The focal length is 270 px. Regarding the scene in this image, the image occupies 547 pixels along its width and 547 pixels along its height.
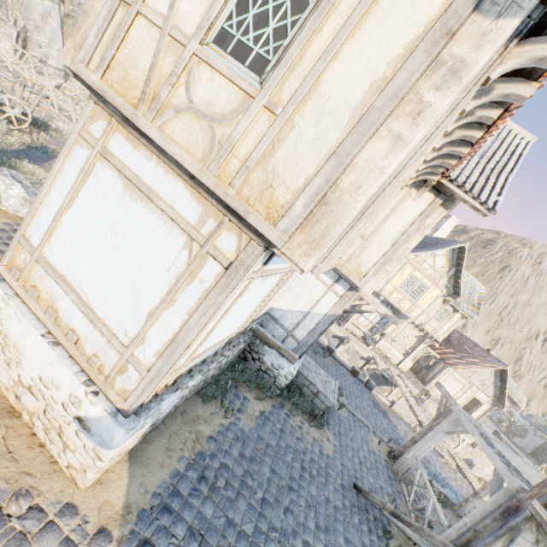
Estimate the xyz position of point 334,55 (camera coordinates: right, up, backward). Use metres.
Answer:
(0.57, 2.01, -2.53)

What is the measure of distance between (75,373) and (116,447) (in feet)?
3.55

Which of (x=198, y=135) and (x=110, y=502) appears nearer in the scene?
(x=198, y=135)

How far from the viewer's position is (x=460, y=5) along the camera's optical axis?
7.31 feet

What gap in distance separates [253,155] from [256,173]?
0.17 meters

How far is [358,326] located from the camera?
22.5m

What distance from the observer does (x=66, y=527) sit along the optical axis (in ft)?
10.3

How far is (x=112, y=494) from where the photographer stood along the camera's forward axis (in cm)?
368

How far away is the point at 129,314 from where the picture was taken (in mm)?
3516

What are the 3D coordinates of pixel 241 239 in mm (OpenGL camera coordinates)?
(-360, 379, -3068)

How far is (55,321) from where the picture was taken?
3.85m

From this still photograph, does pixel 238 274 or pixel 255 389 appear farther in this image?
pixel 255 389

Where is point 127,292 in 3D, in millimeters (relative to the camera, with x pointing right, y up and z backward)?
(-1869, -247, -3508)

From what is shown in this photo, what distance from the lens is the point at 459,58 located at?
2.28m

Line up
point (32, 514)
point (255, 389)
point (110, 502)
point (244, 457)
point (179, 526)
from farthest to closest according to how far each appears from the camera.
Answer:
point (255, 389)
point (244, 457)
point (179, 526)
point (110, 502)
point (32, 514)

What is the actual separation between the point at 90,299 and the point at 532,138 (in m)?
11.0

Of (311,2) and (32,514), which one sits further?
(32,514)

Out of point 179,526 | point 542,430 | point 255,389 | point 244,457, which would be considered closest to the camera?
point 179,526

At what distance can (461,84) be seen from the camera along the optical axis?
2.28 m

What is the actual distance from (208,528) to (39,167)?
39.4 feet

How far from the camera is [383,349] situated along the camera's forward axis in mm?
24234

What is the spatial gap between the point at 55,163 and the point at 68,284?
5.34 ft

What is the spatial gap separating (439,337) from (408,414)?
685cm
